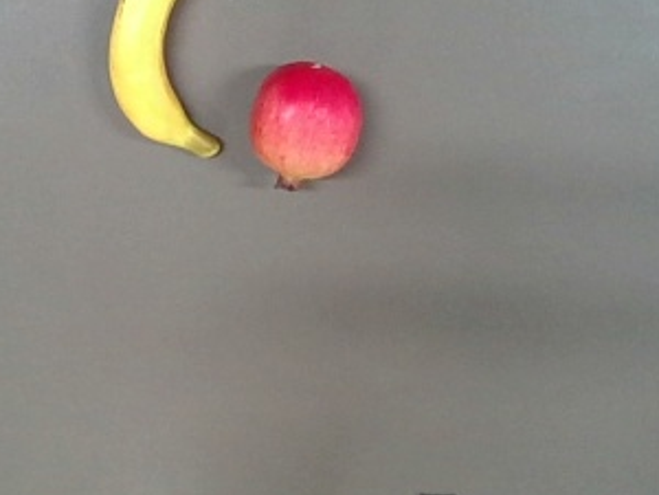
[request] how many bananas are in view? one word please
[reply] one
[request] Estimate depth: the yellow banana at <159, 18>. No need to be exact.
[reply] 56 centimeters
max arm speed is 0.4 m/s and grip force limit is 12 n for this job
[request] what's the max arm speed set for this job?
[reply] the max arm speed is 0.4 m/s.
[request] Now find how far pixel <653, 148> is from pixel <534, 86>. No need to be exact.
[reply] 10 centimeters
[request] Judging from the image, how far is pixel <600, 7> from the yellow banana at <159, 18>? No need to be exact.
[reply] 31 centimeters
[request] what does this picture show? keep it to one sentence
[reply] a yellow banana, partly cut off at the top edge, and a round red fruit that looks like a pomegranate lie on a plain gray surface.
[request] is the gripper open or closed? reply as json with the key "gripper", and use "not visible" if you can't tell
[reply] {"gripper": "not visible"}
